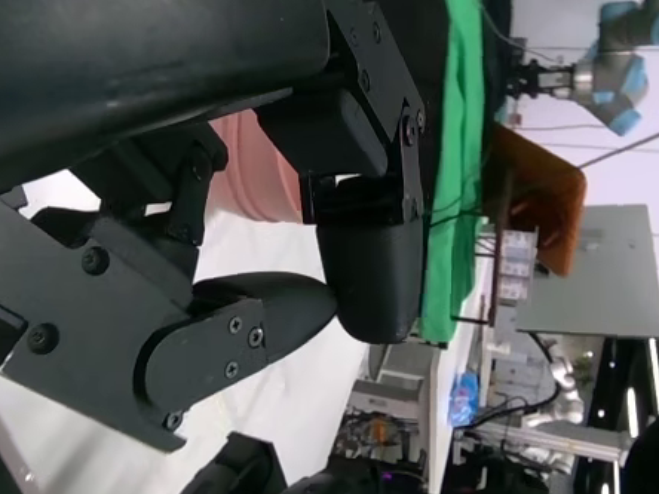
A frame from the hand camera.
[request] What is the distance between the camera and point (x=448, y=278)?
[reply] About 114.5 centimeters.
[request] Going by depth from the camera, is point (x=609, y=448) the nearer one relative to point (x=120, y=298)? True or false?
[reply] false
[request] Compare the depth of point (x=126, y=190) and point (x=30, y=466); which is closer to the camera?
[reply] Point (x=126, y=190) is nearer.
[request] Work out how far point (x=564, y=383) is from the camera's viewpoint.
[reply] About 280.1 centimeters from the camera.
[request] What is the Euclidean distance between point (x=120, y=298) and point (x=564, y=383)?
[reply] About 301.0 centimeters apart.
